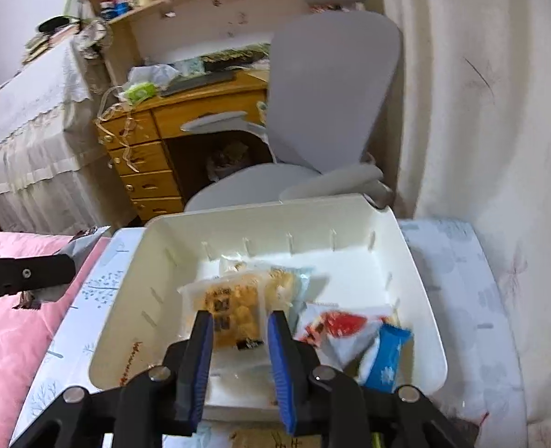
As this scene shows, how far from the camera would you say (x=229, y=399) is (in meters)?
0.250

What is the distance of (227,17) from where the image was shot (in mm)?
1176

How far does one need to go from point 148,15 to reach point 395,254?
168.5 centimetres

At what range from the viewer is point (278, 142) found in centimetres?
91.2

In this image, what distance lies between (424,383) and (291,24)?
92.5 cm

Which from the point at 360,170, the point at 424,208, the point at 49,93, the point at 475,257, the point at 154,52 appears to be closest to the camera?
the point at 475,257

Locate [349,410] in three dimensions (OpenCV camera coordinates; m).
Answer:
(0.021, 0.047, 0.060)

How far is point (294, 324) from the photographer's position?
0.988 feet

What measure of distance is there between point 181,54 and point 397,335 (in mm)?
1637

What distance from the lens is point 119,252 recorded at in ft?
1.482

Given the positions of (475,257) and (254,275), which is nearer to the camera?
(254,275)

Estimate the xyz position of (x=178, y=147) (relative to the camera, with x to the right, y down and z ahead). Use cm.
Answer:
(-44.4, -36.7, 124.9)

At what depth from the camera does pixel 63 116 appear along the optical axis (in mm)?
1017

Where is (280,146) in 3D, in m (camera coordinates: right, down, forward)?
(0.021, -0.254, 0.911)

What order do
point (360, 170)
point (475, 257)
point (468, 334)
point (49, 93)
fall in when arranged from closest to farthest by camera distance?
point (468, 334), point (475, 257), point (360, 170), point (49, 93)

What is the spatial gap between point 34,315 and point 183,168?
0.971 metres

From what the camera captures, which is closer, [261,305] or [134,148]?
[261,305]

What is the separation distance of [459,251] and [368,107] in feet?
1.208

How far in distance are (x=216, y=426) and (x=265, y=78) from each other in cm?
107.1

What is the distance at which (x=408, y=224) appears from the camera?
41.5 cm

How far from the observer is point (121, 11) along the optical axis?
0.961 meters

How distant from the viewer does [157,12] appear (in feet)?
3.768

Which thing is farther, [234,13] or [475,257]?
[234,13]
